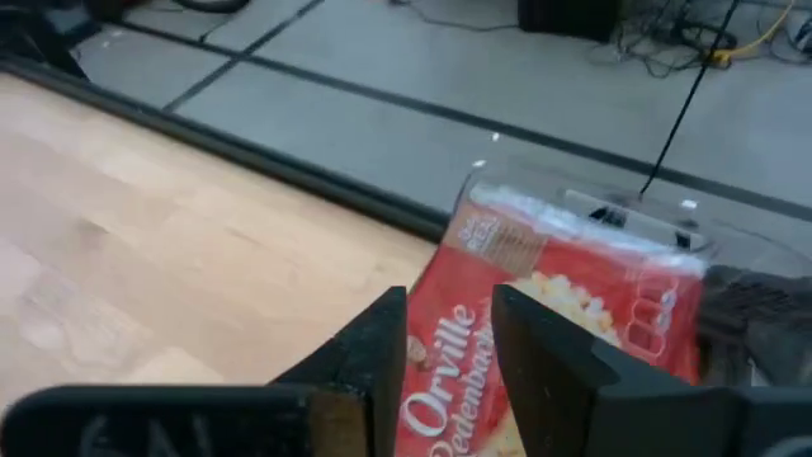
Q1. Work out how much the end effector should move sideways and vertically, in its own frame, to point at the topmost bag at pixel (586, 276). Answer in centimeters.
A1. 6.5 cm to the right / 2.4 cm down

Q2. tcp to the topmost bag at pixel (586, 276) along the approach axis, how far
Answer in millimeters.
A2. 61 mm

